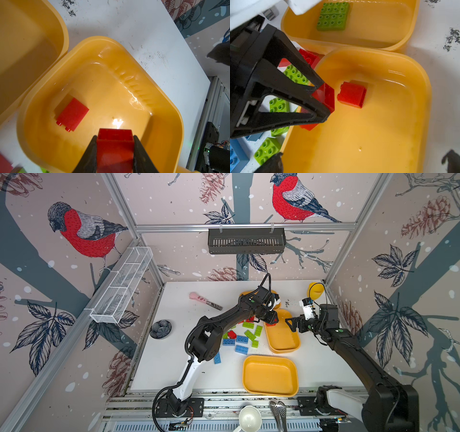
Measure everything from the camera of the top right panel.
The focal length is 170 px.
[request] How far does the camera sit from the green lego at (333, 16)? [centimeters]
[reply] 36 cm
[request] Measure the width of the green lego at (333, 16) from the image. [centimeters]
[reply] 6 cm
